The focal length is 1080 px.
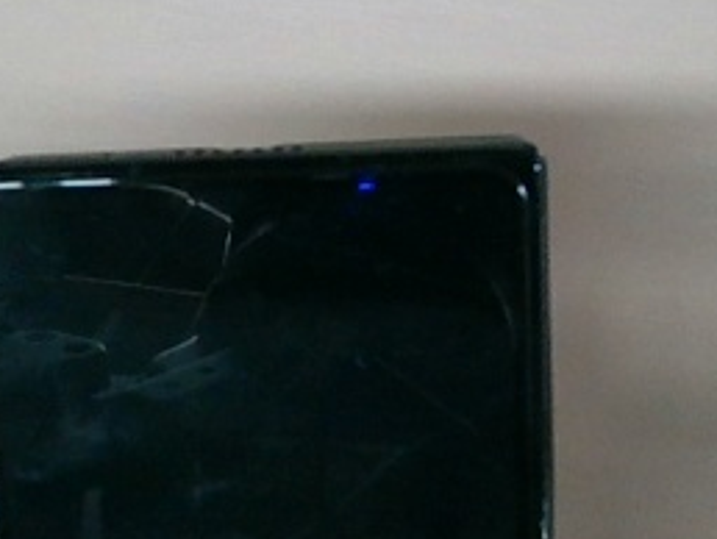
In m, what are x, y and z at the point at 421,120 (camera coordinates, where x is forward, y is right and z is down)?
(0.201, 0.012, -0.028)

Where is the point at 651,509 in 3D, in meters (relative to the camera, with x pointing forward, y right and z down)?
(0.215, 0.058, 0.047)

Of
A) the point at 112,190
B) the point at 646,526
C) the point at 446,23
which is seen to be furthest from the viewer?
the point at 646,526

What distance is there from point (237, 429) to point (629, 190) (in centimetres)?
10.6

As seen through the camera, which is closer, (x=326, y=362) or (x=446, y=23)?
(x=326, y=362)

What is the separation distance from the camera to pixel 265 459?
0.404 feet

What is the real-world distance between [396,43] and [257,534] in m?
0.10

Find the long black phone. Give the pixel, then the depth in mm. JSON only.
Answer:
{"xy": [254, 473], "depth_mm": 124}

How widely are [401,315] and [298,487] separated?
23 millimetres

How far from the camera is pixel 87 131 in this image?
0.675 ft

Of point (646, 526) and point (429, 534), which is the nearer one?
point (429, 534)

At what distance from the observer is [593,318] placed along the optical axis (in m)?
0.21

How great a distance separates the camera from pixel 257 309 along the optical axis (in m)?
0.12

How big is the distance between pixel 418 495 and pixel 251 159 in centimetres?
4.2

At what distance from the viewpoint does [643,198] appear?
0.20m

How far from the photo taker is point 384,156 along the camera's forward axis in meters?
0.12

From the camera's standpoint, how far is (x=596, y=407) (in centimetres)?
21.2

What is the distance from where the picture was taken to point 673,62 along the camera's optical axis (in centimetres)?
19.4
